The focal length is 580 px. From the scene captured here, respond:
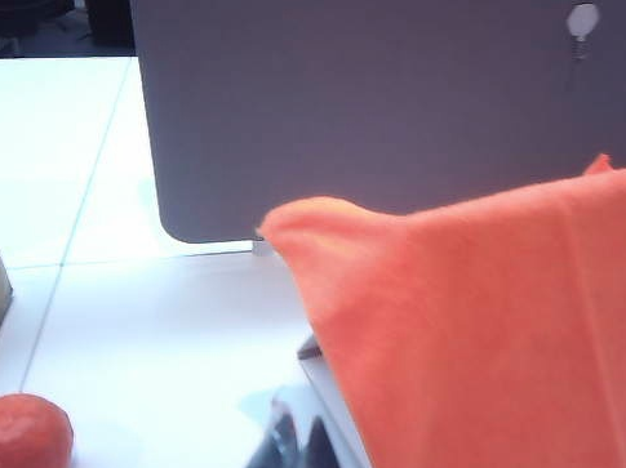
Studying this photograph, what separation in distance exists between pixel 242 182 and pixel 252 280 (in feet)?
0.327

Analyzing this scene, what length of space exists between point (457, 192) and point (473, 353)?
34.9cm

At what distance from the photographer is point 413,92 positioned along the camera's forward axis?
0.554 m

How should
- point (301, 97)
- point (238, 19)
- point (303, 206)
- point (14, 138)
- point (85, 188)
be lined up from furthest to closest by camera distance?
point (14, 138)
point (85, 188)
point (301, 97)
point (238, 19)
point (303, 206)

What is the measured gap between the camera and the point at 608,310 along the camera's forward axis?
0.335m

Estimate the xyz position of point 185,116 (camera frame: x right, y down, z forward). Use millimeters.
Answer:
(-115, -106, 535)

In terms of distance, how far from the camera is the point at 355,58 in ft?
1.731

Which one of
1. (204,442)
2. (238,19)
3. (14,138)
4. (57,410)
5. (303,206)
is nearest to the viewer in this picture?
(303,206)

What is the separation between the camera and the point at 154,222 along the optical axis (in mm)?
685

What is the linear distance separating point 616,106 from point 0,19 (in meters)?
2.780

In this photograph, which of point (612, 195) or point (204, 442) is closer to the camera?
point (612, 195)

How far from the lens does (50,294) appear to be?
1.891 ft

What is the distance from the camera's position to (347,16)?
0.505 meters

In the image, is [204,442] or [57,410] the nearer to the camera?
[57,410]

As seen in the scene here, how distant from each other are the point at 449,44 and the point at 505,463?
0.369 metres

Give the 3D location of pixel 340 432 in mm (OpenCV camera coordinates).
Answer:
(21, 149, 449)

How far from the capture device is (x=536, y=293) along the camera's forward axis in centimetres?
31.1

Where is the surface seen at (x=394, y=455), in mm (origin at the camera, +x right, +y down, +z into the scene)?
(40, 109, 293)

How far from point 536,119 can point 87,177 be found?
1.805 feet

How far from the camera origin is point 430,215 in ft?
0.940

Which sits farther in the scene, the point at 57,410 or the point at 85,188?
the point at 85,188

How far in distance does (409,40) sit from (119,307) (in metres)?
0.365

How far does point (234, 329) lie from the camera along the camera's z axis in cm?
54.1
